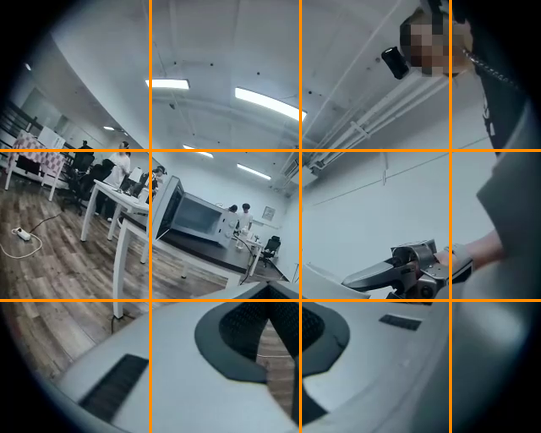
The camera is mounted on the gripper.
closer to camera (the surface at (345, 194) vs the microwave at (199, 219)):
The microwave at (199, 219)
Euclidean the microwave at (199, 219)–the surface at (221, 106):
3.3 metres
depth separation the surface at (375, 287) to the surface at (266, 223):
5.0 metres
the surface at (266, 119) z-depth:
2.6 metres
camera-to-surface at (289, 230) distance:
4.2 metres
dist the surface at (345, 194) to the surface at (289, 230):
2.4 metres
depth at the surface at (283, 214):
5.3 metres
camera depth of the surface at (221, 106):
2.4 metres
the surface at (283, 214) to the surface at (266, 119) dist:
3.5 metres
